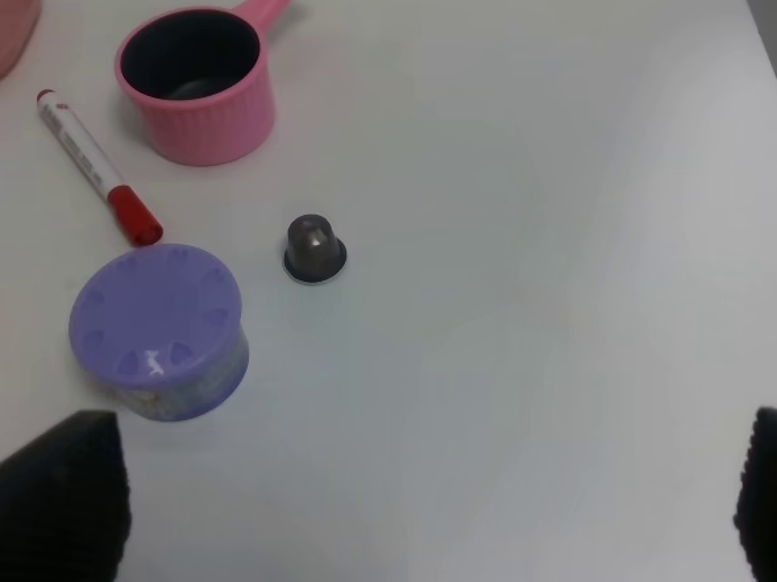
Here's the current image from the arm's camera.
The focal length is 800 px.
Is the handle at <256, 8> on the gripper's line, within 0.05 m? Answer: no
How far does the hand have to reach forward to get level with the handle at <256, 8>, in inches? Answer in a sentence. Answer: Along the tool axis, the handle at <256, 8> sits beyond the tool tip by 16.7 in.
